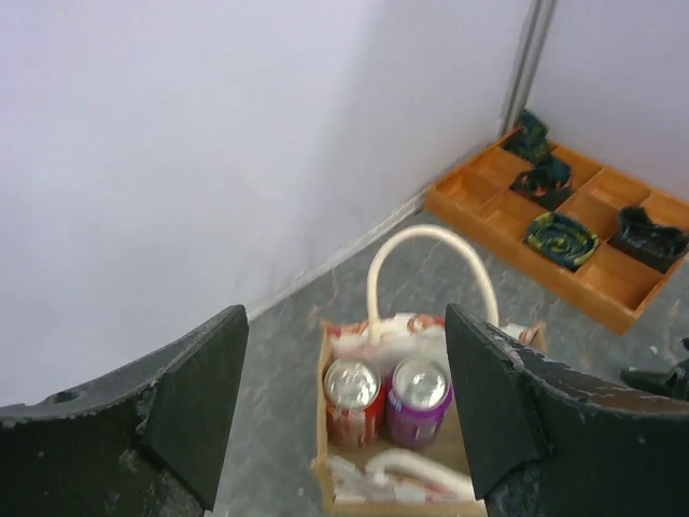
Input: Can you tell if the point at (445, 274) is closer to the camera than the purple can at (419, 394)?
Output: no
Input: Can you tell how far the canvas bag at (322, 438) is from the camera?
Output: 0.343 m
Input: How far does the camera sit from the red can at (353, 395)?
Output: 0.394 m
Input: I want to know how far the point at (380, 42) is from the camera.
Output: 0.470 m
Input: what is distance of the point at (635, 326) to the camera
Output: 0.559 m
Input: checking depth order, the point at (572, 69) or the point at (511, 443) nearer the camera?
Output: the point at (511, 443)
